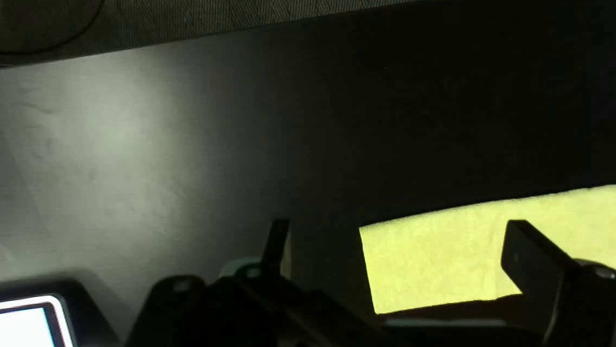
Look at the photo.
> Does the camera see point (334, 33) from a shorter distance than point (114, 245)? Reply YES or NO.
YES
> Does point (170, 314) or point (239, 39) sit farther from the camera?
point (239, 39)
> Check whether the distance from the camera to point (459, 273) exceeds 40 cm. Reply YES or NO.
YES
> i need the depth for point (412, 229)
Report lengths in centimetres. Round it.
55 cm
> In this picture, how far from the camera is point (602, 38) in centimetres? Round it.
45 cm
